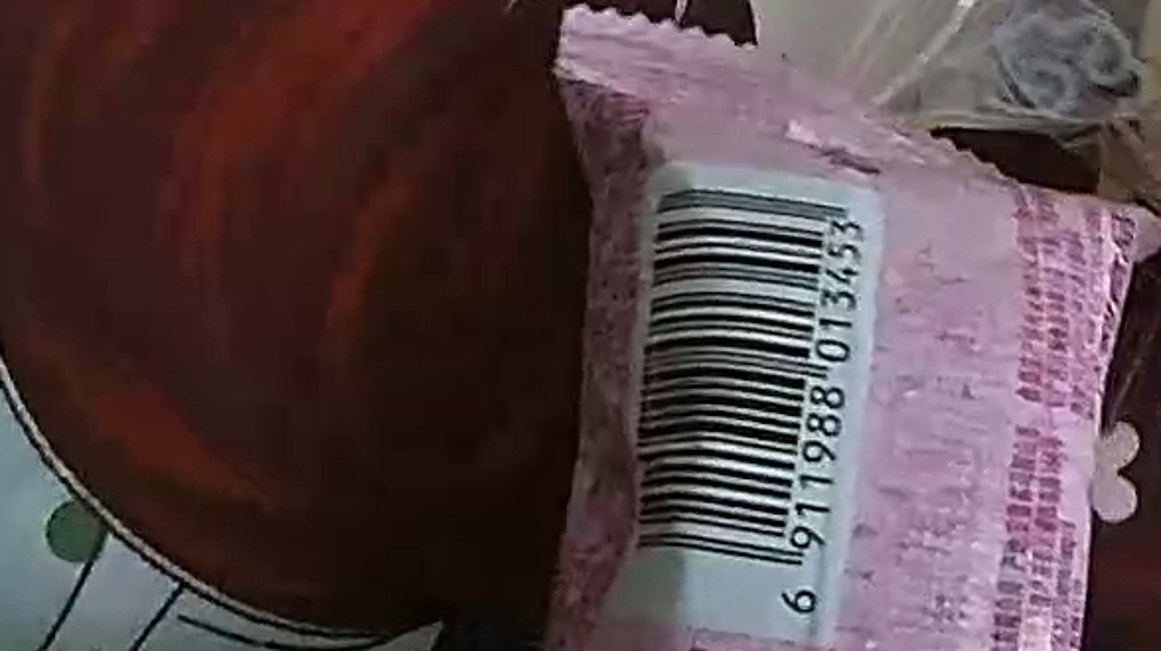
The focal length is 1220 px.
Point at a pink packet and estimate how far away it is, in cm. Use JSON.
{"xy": [798, 632], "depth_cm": 9.1}
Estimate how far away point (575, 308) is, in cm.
13.0
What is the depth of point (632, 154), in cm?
10.8
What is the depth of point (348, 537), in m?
0.118
